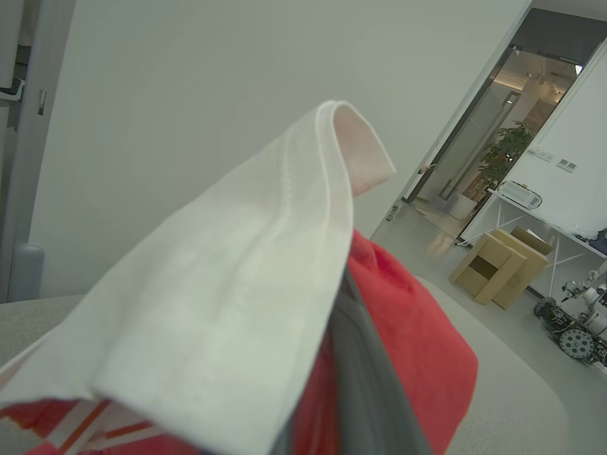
Operator: How far is the point at (465, 252) from where the picture was taken? Round it. Answer in a sentence.
Robot: The point at (465, 252) sits 355 cm from the camera.
Operator: Let me know the depth of the point at (585, 138). Round it. Answer in a sentence.
Robot: The depth of the point at (585, 138) is 301 cm.
Operator: Which one is closer up, the point at (573, 195) or the point at (215, 41)? Answer in a sentence.
Robot: Of the point at (573, 195) and the point at (215, 41), nearest the camera position is the point at (215, 41).
Operator: Of the point at (549, 200) and the point at (511, 135), which sits deeper in the scene? Answer in a sentence.
Robot: For the point at (549, 200) versus the point at (511, 135), the deeper object is the point at (511, 135).
Operator: Give an estimate of the distance between the point at (573, 195) and the point at (549, 200). Round it. Answer in a sentence.
Robot: In the real scene, the point at (573, 195) and the point at (549, 200) are separated by 21 cm, point to point.
